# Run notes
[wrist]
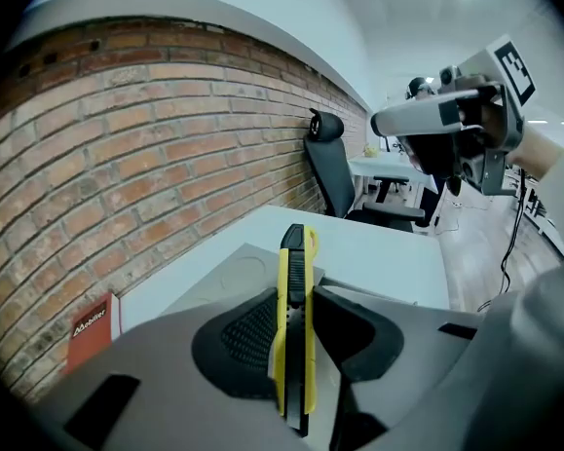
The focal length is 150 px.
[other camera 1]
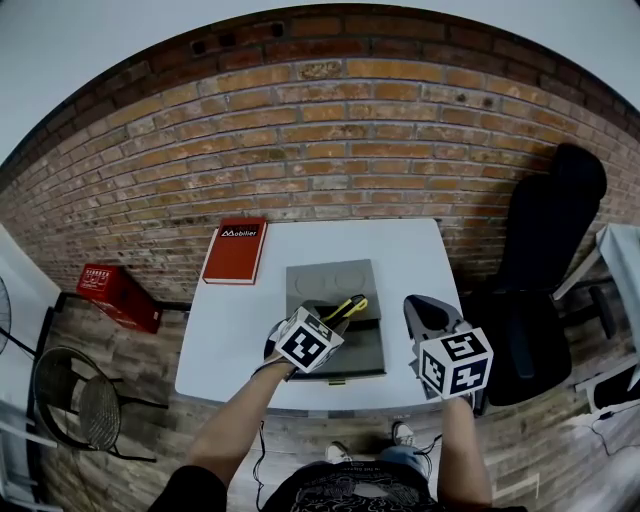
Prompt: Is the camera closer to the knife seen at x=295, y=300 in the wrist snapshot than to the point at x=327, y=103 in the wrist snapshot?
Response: yes

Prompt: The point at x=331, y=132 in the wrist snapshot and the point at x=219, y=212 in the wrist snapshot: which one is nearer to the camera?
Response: the point at x=219, y=212 in the wrist snapshot

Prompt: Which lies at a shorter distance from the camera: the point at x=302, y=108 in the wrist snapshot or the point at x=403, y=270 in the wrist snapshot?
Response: the point at x=403, y=270 in the wrist snapshot

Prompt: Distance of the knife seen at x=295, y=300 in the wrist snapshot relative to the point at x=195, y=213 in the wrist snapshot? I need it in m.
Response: 0.406 m

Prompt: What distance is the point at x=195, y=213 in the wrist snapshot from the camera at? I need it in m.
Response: 0.400 m

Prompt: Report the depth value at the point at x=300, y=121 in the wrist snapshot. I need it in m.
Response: 0.660 m

